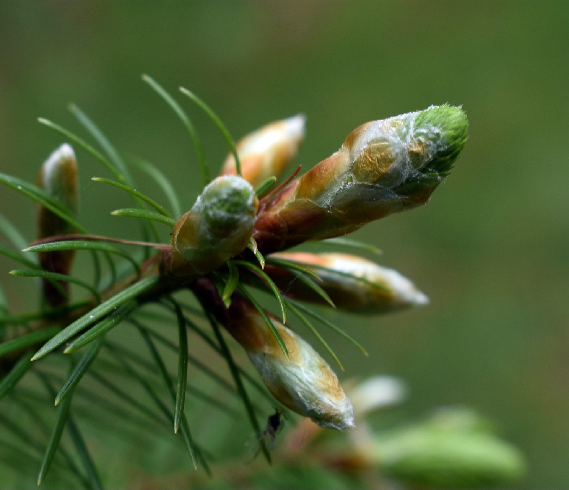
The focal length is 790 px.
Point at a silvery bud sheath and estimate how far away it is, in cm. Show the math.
Location: (366, 178)
Opposite edges: (257, 240), (467, 121)
Apparent size = √((467 − 257)² + (240 − 121)²) = 241 px
Physical size ≈ 2.2 cm
Distance = focal length × physical size ÷ apparent size = 790 × 2.2 ÷ 241 = 7.2 cm
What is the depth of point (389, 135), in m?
0.072
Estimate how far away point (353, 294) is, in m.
0.091
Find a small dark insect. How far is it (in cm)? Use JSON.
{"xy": [267, 435], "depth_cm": 8.6}
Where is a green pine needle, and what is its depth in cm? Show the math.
Location: (98, 314)
Opposite edges: (32, 357), (158, 275)
Apparent size = √((158 − 32)² + (357 − 275)²) = 150 px
Physical size ≈ 1.4 cm
Distance = focal length × physical size ÷ apparent size = 790 × 1.4 ÷ 150 = 7.4 cm
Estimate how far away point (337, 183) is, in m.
0.075
